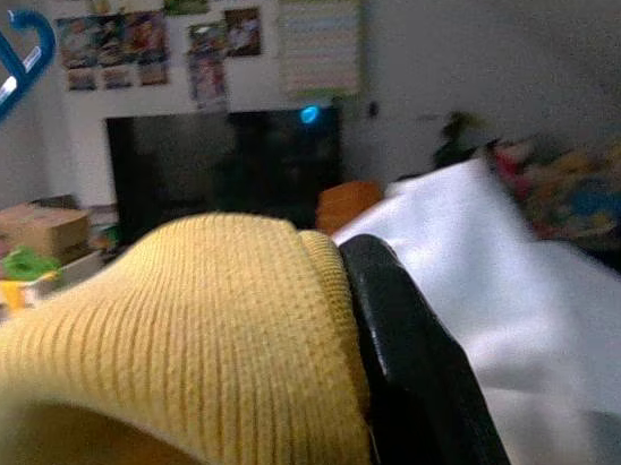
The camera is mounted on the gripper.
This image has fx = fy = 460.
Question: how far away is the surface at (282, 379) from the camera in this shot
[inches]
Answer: about 2.3in

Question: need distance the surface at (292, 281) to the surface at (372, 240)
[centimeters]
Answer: about 2.8cm

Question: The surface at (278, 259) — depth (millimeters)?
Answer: about 67mm

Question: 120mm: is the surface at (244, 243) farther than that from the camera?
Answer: no

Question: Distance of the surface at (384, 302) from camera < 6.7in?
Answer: yes

